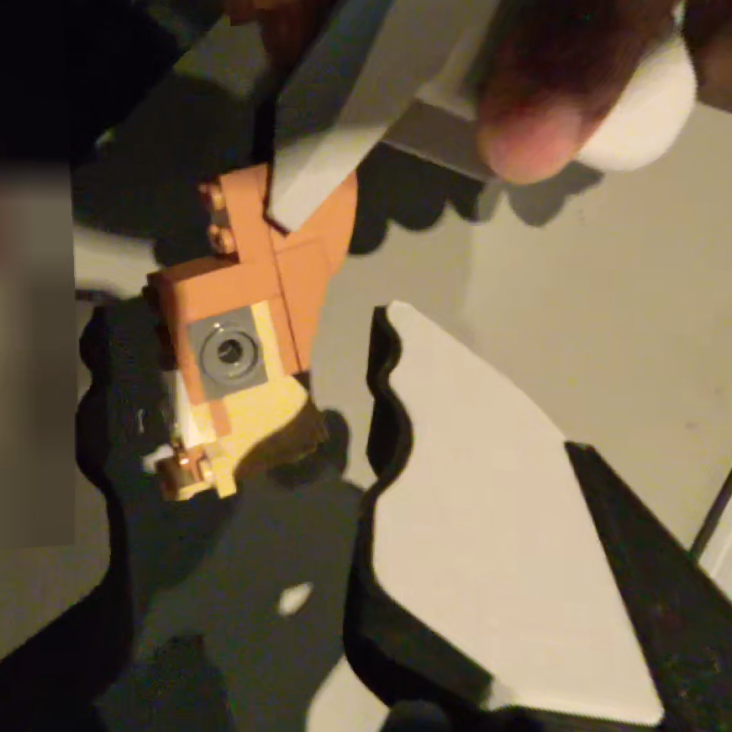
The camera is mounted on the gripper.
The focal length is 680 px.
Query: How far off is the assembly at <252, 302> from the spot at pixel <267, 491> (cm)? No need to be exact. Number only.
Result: 9
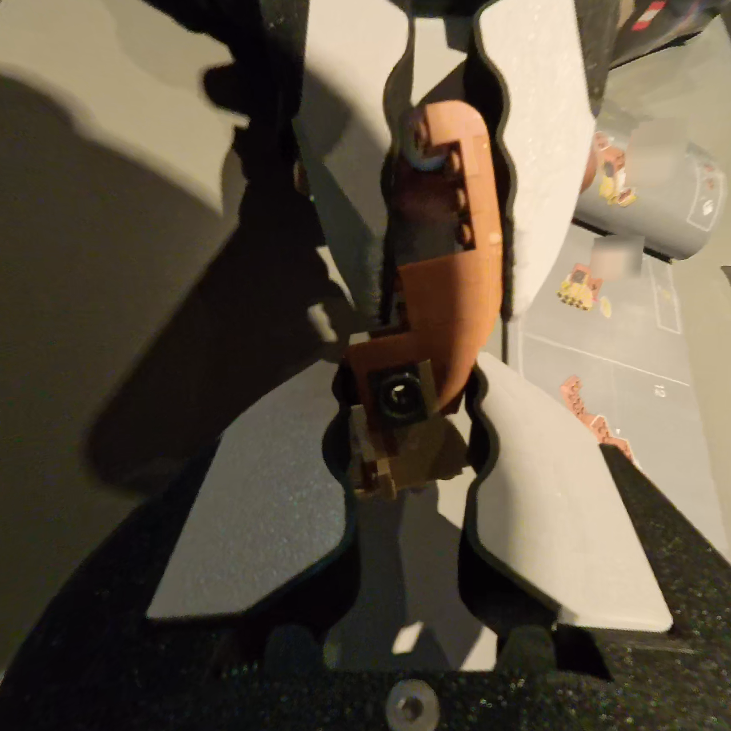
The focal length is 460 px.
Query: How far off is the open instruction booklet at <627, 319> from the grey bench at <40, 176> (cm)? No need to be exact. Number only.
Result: 29
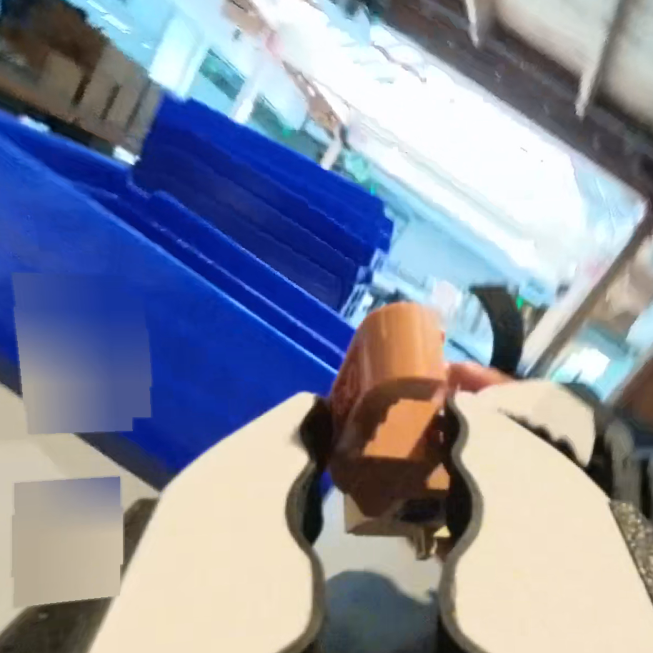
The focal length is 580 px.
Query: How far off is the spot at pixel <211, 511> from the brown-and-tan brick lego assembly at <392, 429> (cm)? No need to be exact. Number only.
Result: 4
